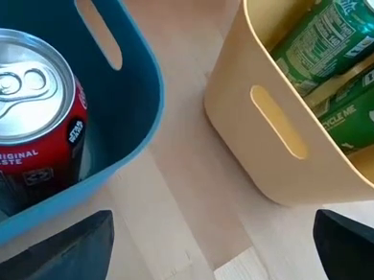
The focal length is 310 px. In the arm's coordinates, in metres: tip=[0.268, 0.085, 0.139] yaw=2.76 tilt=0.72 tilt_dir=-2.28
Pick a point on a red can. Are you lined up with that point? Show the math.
Red can: pixel (5, 115)
Spot straight below the gripper: (151, 253)
Error right in the image ~ -0.083 m
Error up in the image ~ 0.045 m
Image right, in the arm's axes = (cos(yaw), sin(yaw)) = (cos(2.76), sin(2.76)) = (-0.928, 0.372)
Image up, in the arm's axes = (-sin(yaw), cos(yaw)) = (-0.372, -0.928)
Move = error right * image right + error up * image up = -0.083 * (-0.928, 0.372) + 0.045 * (-0.372, -0.928) = (0.060, -0.073) m
New position = tip + move = (0.268, 0.085) + (0.060, -0.073) = (0.328, 0.012) m
Length of the move = sqrt(0.060**2 + (-0.073)**2) = 0.094 m
Lined up (within 0.02 m)? 0.094 >= 0.02, so no
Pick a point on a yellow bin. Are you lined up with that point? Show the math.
Yellow bin: pixel (288, 135)
Spot straight below the gripper: (151, 253)
Error right in the image ~ 0.085 m
Error up in the image ~ 0.083 m
Image right, in the arm's axes = (cos(yaw), sin(yaw)) = (cos(2.76), sin(2.76)) = (-0.928, 0.372)
Image up, in the arm's axes = (-sin(yaw), cos(yaw)) = (-0.372, -0.928)
Move = error right * image right + error up * image up = 0.085 * (-0.928, 0.372) + 0.083 * (-0.372, -0.928) = (-0.110, -0.045) m
New position = tip + move = (0.268, 0.085) + (-0.110, -0.045) = (0.158, 0.040) m
Length of the move = sqrt((-0.110)**2 + (-0.045)**2) = 0.119 m
Lined up (within 0.02 m)? 0.119 >= 0.02, so no
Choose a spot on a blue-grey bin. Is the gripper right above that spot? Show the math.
Blue-grey bin: pixel (136, 115)
Spot straight below the gripper: (151, 253)
Error right in the image ~ -0.026 m
Error up in the image ~ 0.078 m
Image right, in the arm's axes = (cos(yaw), sin(yaw)) = (cos(2.76), sin(2.76)) = (-0.928, 0.372)
Image up, in the arm's axes = (-sin(yaw), cos(yaw)) = (-0.372, -0.928)
Move = error right * image right + error up * image up = -0.026 * (-0.928, 0.372) + 0.078 * (-0.372, -0.928) = (-0.005, -0.082) m
New position = tip + move = (0.268, 0.085) + (-0.005, -0.082) = (0.263, 0.003) m
Length of the move = sqrt((-0.005)**2 + (-0.082)**2) = 0.082 m
Lined up (within 0.02 m)? 0.082 >= 0.02, so no
